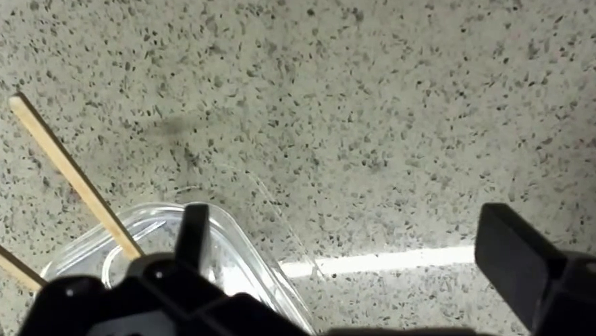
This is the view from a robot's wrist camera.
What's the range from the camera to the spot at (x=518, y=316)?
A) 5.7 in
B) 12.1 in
A
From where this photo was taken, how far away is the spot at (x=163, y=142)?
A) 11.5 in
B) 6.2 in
A
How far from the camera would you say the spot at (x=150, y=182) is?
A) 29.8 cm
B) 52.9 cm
A
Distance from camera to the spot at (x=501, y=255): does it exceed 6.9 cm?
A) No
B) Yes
B
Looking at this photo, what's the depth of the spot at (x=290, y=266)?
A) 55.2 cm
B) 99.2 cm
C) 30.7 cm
C
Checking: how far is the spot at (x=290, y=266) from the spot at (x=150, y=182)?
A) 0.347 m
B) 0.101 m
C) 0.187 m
B
